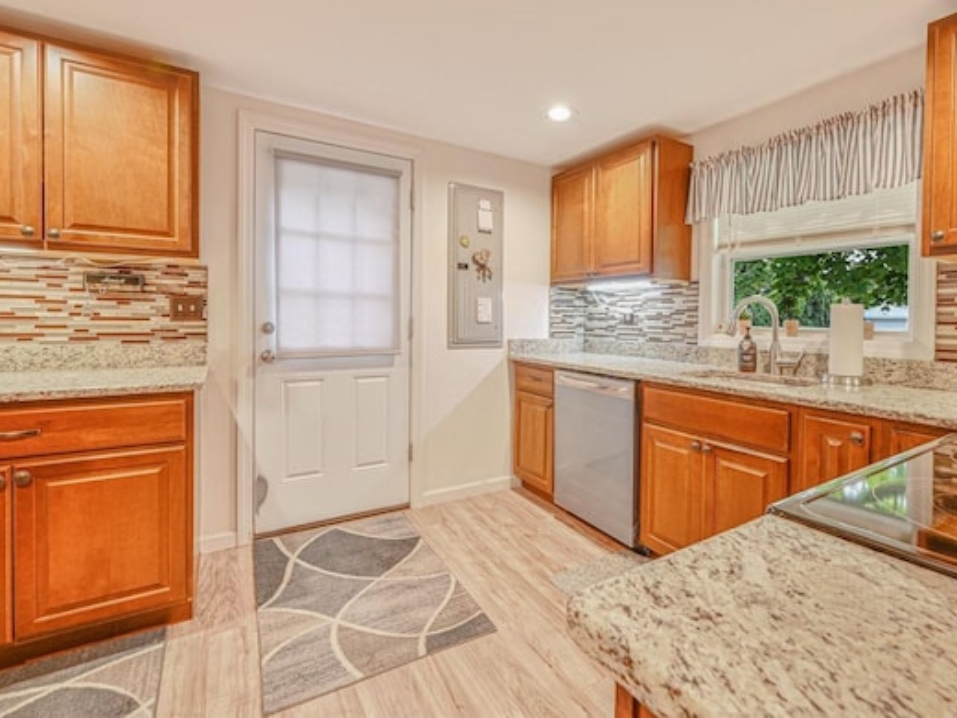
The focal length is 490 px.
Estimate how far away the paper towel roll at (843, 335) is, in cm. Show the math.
Endpoints: (847, 299), (845, 379)
Physical size ≈ 30.7 cm
Apparent size = √((847 − 845)² + (379 − 299)²) = 80 px
Depth = focal length × physical size ÷ apparent size = 490 × 30.7 ÷ 80 = 188.0 cm
